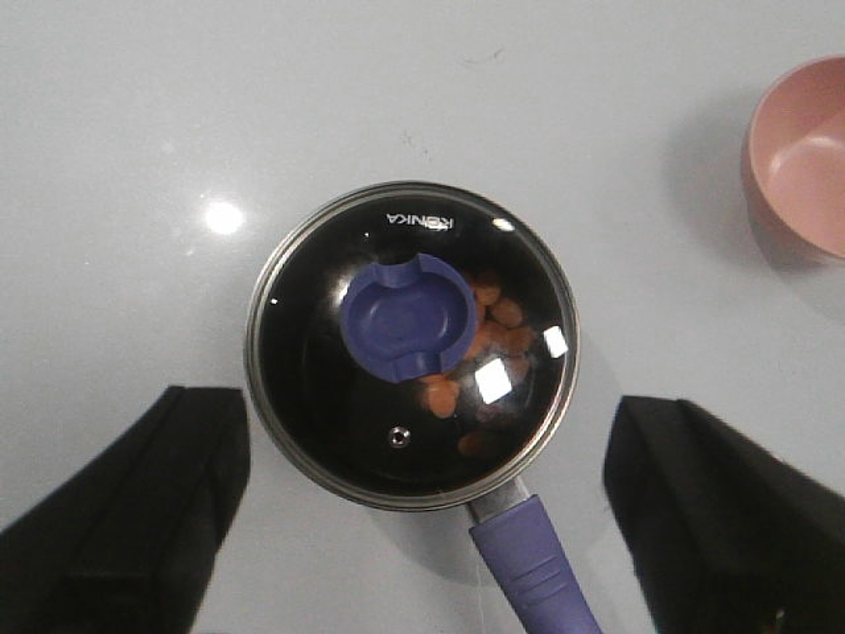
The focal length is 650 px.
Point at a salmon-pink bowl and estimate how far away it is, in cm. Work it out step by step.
Pixel: (794, 152)
Edge pixels: (793, 70), (793, 248)
Span in pixels = 248 − 70 = 178 px
True span ≈ 10.9 cm
Depth = focal length × true span / span in pixels = 650 × 10.9 / 178 = 39.8 cm
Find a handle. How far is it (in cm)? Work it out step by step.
Pixel: (518, 542)
Edge pixels: (506, 594), (568, 563)
Span in pixels = √((568 − 506)² + (594 − 563)²) = 69 px
True span ≈ 3.2 cm
Depth = focal length × true span / span in pixels = 650 × 3.2 / 69 = 30.1 cm
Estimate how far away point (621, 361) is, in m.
0.411
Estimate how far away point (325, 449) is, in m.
0.322
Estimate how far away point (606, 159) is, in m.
0.446
